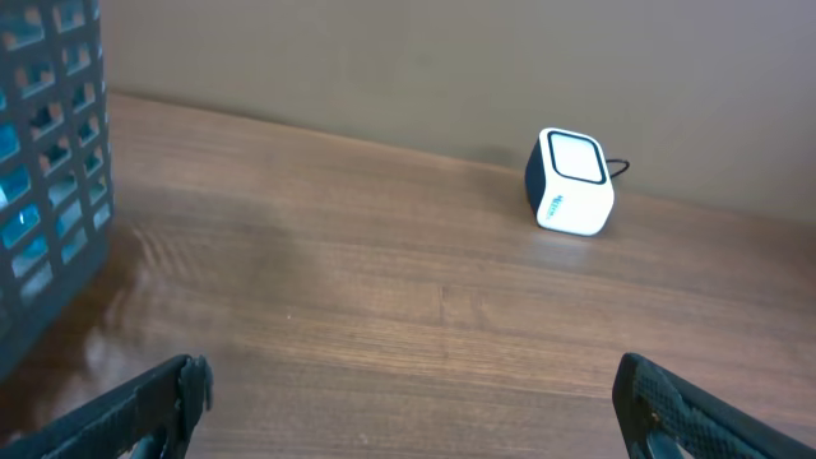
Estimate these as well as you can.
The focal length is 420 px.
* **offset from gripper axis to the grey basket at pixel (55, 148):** Left 213 mm, up 8 mm.
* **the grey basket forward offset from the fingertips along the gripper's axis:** 173 mm.
